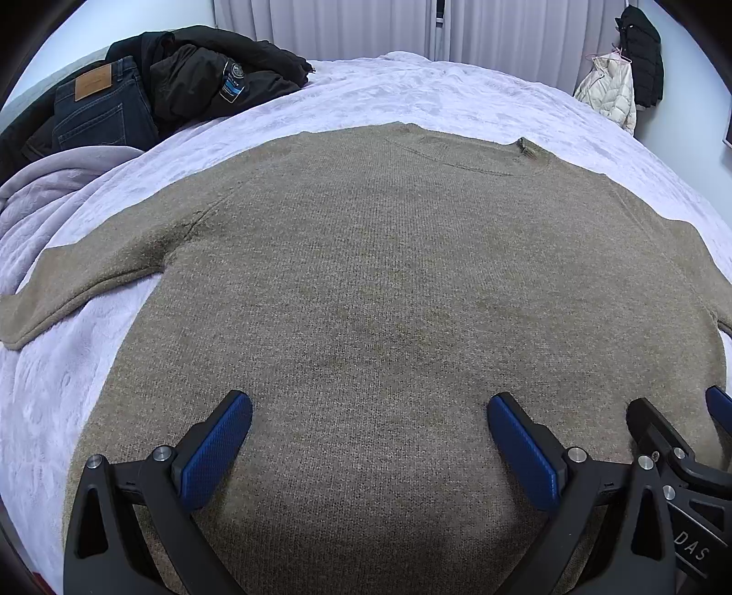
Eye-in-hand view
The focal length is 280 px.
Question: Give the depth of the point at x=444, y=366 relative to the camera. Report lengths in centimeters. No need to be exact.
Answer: 10 centimeters

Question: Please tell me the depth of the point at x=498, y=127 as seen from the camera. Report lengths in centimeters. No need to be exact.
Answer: 28 centimeters

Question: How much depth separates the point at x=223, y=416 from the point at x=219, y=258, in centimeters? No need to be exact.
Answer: 6 centimeters

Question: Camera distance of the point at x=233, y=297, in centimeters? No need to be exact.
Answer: 12 centimeters

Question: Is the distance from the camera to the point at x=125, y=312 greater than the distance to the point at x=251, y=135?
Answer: no

